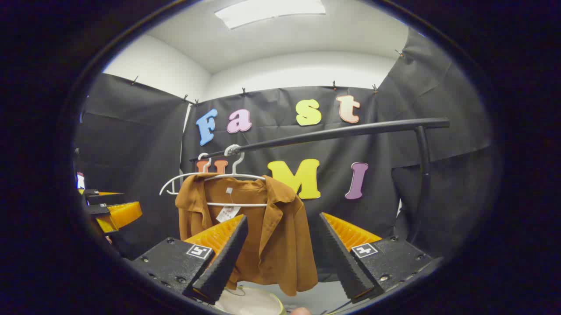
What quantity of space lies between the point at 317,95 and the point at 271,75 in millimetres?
856

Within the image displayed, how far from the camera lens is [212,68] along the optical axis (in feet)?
5.759

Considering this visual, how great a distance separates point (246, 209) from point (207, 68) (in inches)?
107.73

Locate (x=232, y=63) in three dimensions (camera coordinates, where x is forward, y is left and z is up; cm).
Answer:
(178.4, 87.5, 195.4)

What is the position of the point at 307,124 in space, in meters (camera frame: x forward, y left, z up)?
(1.086, -0.199, 0.333)

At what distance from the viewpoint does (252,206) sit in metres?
0.384

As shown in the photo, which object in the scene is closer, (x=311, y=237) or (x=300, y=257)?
(x=300, y=257)

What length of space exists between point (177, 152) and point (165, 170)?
24.7cm

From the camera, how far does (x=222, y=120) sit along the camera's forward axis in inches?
46.28

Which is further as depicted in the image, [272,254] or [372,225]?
[372,225]

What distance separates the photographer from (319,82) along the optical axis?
4.508 ft

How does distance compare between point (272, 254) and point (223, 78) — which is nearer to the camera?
point (272, 254)

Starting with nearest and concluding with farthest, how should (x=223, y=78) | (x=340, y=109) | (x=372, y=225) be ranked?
(x=372, y=225) < (x=340, y=109) < (x=223, y=78)

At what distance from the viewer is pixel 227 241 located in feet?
0.293

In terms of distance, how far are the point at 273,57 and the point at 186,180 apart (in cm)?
245.1

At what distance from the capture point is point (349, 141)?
987mm

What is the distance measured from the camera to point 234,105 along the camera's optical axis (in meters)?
1.208

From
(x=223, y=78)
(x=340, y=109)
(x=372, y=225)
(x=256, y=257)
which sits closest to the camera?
(x=256, y=257)

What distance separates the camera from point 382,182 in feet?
2.737

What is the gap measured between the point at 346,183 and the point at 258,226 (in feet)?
2.463

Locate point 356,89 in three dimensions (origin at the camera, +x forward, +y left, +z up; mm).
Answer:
(1146, -772, 843)

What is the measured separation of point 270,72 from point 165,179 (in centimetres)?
187.9

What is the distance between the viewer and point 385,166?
33.49 inches
